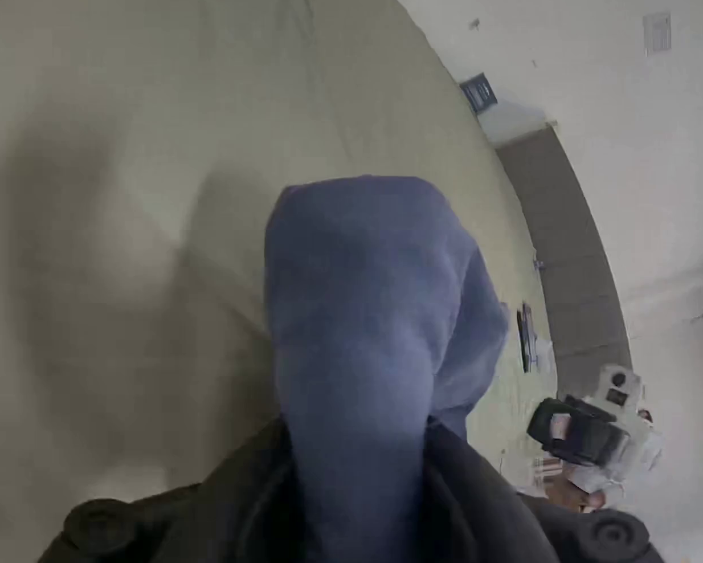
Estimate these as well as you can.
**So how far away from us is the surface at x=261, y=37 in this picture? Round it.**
17 centimetres.

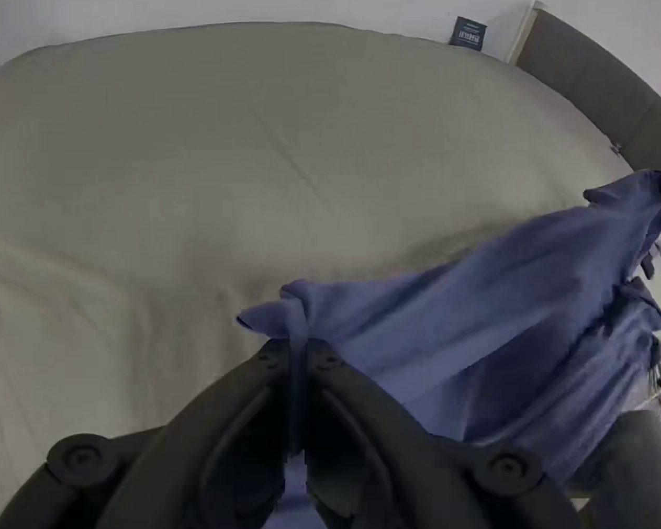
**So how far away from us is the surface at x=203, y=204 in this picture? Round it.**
28 centimetres.

